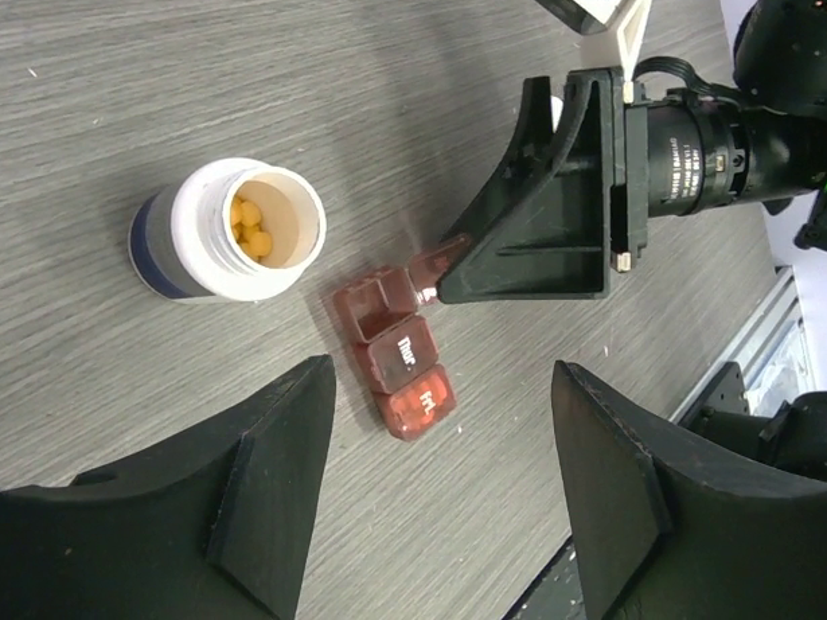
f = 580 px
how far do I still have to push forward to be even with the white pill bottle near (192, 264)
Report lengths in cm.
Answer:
5
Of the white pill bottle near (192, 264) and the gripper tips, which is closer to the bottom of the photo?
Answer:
the gripper tips
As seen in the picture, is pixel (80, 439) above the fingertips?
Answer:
no
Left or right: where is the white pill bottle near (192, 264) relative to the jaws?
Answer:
left
